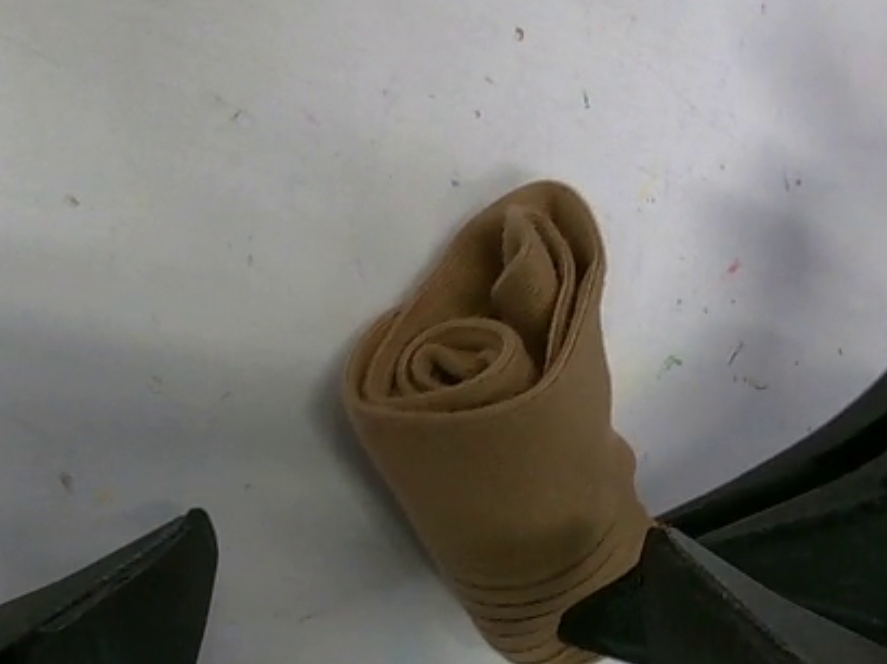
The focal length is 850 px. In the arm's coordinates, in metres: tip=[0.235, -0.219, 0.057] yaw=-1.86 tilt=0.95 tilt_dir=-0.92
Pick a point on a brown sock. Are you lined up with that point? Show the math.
Brown sock: at (479, 381)
Spot straight below the gripper: (296, 491)
Gap right in the image ≈ 0.022 m
Gap up in the image ≈ 0.026 m
Image right, in the arm's axes = (cos(yaw), sin(yaw)) = (cos(-1.86), sin(-1.86)) = (-0.285, -0.958)
Image up, in the arm's axes = (-sin(yaw), cos(yaw)) = (0.958, -0.285)
Move = gap right * image right + gap up * image up = 0.022 * (-0.285, -0.958) + 0.026 * (0.958, -0.285) = (0.019, -0.028) m
Target = tip + move = (0.235, -0.219) + (0.019, -0.028) = (0.254, -0.247) m
Length of the move = sqrt(0.019^2 + (-0.028)^2) = 0.034 m
Lined up (within 0.02 m)? 0.034 >= 0.02, so no
